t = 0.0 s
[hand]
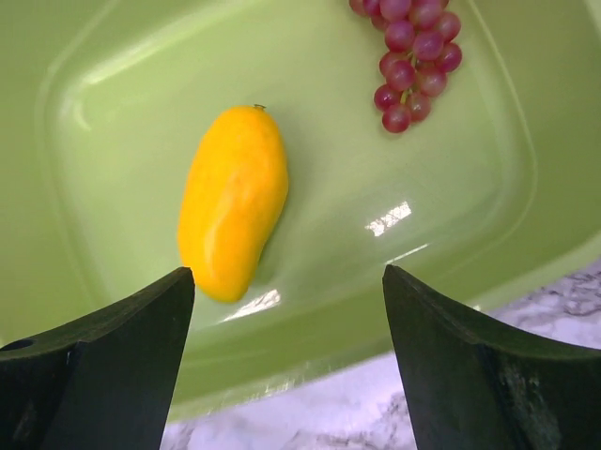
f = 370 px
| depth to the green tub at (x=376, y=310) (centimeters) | 21.4 |
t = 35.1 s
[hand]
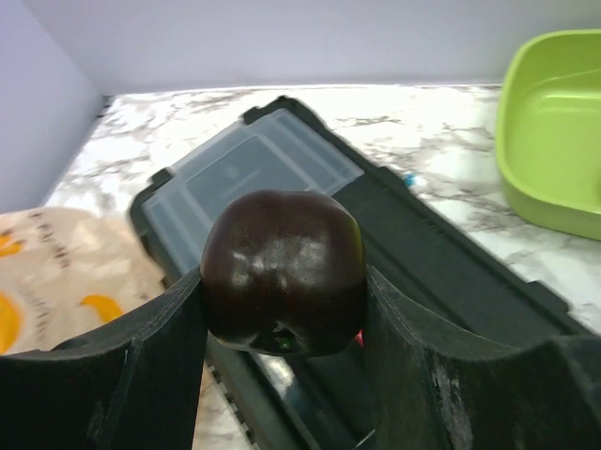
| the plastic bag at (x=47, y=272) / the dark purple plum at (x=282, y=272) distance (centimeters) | 33.8 |
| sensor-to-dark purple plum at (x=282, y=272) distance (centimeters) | 11.2 |
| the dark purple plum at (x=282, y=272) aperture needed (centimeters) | 5.6 |
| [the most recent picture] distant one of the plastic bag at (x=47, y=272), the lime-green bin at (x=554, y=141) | lime-green bin |
